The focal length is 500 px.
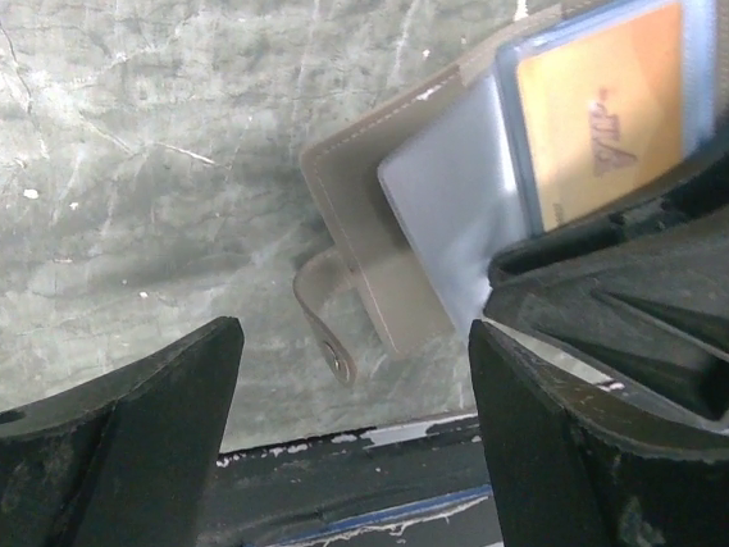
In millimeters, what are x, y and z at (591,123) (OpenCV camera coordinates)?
(80, -53, 173)

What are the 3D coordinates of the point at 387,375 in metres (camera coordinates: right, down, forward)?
(0.010, 0.045, 0.221)

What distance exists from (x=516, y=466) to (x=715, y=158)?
129 millimetres

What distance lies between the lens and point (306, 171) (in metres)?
0.165

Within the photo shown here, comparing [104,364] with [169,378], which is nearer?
[169,378]

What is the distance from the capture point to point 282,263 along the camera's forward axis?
17.9 cm

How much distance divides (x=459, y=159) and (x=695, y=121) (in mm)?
87

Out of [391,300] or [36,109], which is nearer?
[36,109]

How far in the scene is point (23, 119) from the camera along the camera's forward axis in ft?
0.443

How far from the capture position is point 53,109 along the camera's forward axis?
0.445 feet

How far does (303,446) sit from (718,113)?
215 millimetres

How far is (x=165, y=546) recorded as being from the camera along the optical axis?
10.4cm

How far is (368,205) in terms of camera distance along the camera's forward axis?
0.178m

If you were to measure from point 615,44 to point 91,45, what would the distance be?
15.8 centimetres

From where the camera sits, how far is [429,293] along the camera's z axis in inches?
8.12

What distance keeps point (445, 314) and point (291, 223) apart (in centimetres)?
8.0

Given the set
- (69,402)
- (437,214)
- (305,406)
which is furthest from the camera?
(305,406)

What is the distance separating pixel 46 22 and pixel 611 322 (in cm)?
18.6

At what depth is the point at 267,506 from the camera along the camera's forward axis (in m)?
0.236

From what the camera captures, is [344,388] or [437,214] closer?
[437,214]

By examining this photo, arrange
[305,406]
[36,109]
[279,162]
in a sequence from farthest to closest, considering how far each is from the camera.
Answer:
[305,406] → [279,162] → [36,109]

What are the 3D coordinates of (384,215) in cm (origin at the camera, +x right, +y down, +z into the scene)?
(0.8, -2.1, 18.2)

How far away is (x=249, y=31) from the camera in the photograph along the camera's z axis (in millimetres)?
141
